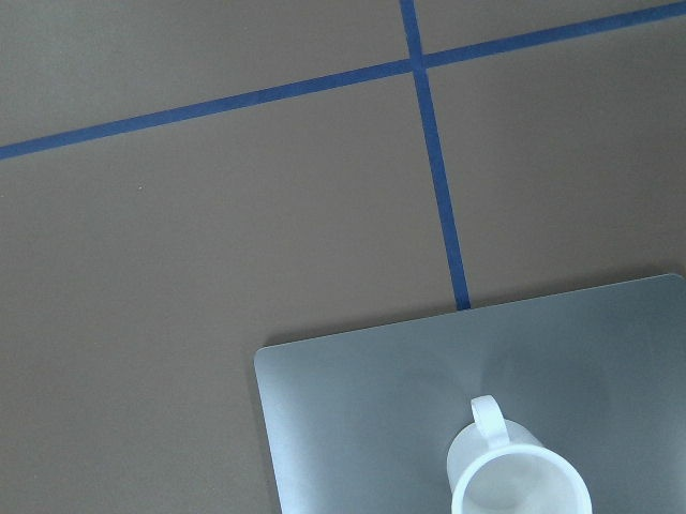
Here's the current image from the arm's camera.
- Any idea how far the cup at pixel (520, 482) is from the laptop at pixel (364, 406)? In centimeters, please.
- 11.4 cm.
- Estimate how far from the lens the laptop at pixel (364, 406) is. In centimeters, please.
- 36.4 cm.
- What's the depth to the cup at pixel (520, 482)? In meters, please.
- 0.322 m.
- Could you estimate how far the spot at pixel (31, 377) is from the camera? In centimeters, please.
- 39.1 cm.
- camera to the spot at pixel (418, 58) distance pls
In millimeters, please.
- 364 mm.
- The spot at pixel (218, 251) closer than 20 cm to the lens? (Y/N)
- N.
